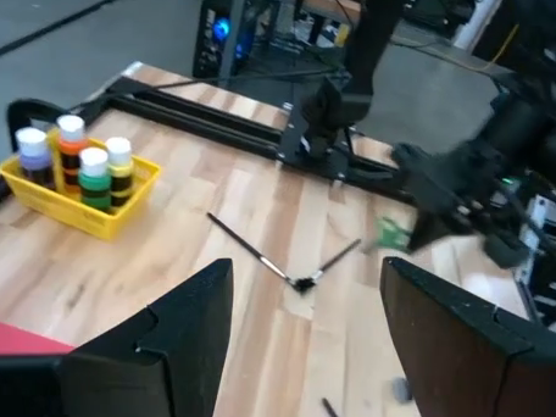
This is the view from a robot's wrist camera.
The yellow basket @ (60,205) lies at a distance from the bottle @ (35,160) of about 0.056 m.
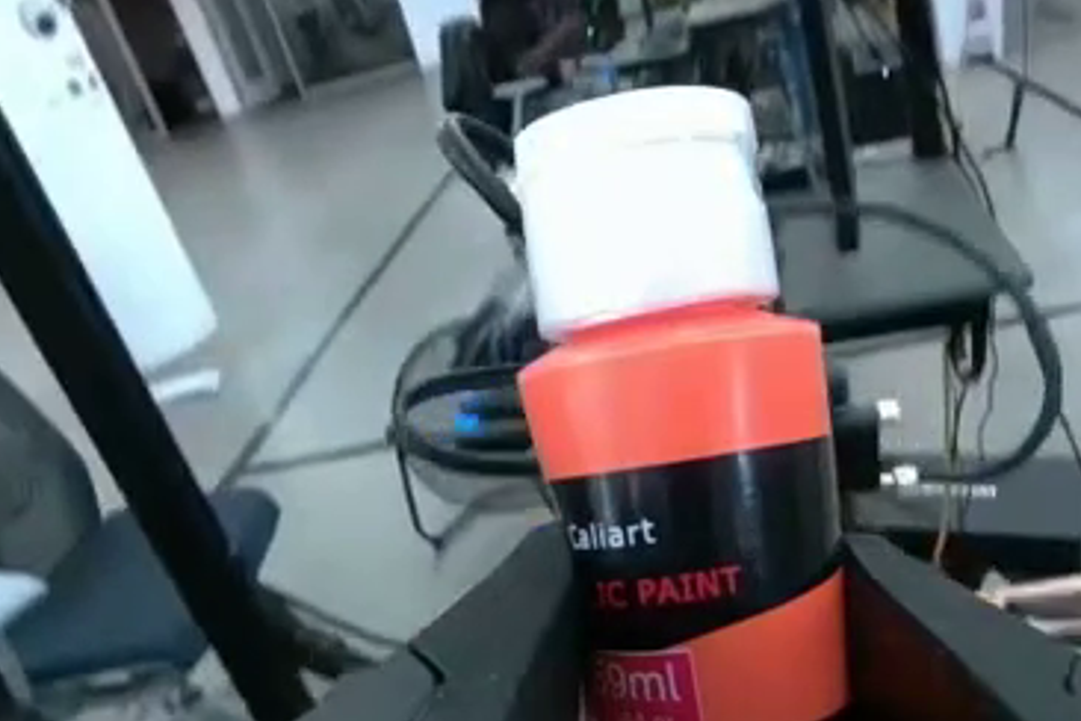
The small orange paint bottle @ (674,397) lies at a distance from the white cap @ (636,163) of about 0.023 m.
